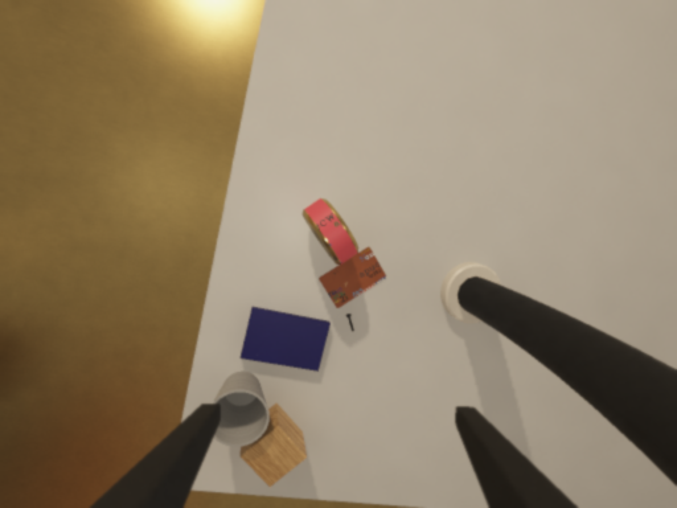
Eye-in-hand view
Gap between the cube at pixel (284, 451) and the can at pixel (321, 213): 0.222 m
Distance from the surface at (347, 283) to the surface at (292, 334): 0.103 m
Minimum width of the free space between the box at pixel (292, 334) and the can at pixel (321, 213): 0.091 m
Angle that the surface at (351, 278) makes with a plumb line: 90 degrees
